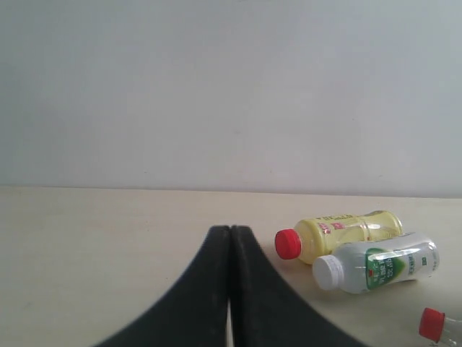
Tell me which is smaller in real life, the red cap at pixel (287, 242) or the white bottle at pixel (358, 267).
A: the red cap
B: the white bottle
A: the red cap
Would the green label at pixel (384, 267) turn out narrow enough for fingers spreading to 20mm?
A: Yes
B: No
B: No
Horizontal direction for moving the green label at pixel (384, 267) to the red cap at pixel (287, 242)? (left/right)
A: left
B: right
A: left
